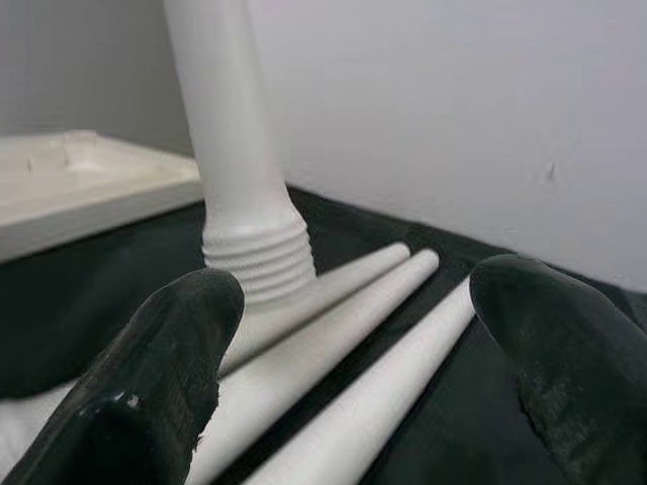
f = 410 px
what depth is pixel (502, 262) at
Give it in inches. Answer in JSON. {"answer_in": 3.6}
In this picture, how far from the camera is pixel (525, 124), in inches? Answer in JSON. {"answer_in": 17.5}
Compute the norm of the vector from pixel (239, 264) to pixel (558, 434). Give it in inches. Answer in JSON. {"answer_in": 5.8}
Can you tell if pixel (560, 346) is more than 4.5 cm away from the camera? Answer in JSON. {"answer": true}
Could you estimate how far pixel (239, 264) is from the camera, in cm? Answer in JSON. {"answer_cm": 19.2}
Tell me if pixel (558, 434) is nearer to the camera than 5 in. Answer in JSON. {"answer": true}
